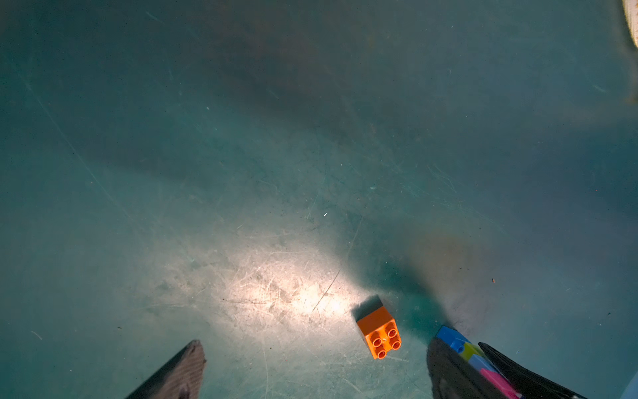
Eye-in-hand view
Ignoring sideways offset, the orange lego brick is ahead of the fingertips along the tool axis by 7.7 cm.
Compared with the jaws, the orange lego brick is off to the right.
